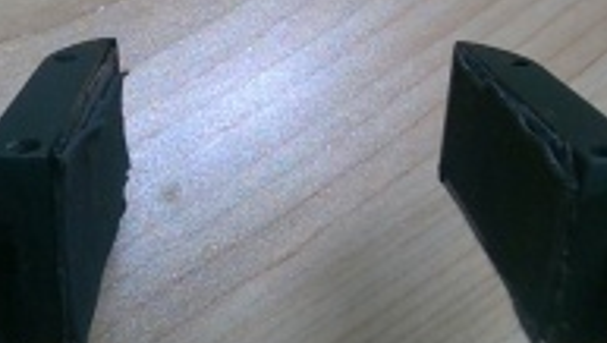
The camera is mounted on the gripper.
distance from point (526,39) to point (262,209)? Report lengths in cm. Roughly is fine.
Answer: About 8 centimetres, straight-line.
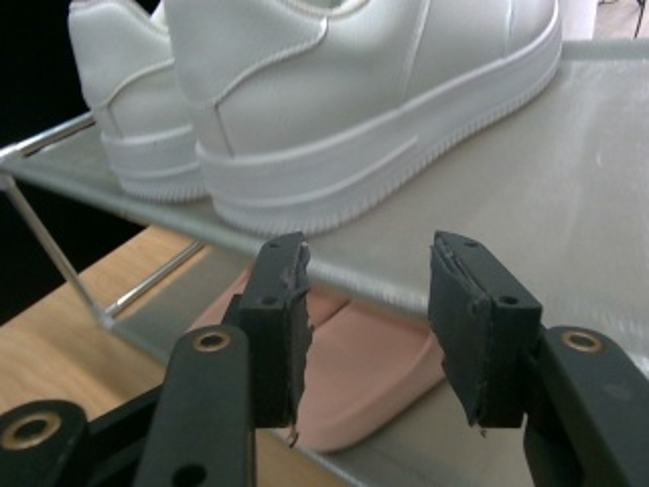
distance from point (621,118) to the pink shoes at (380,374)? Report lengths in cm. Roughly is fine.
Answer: About 21 centimetres, straight-line.
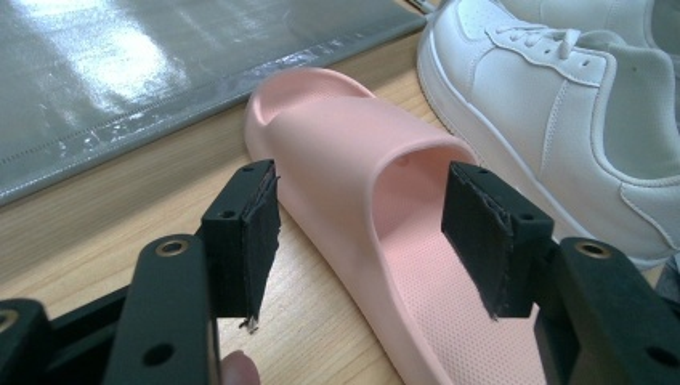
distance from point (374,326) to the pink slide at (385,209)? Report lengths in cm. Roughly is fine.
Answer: About 7 centimetres, straight-line.
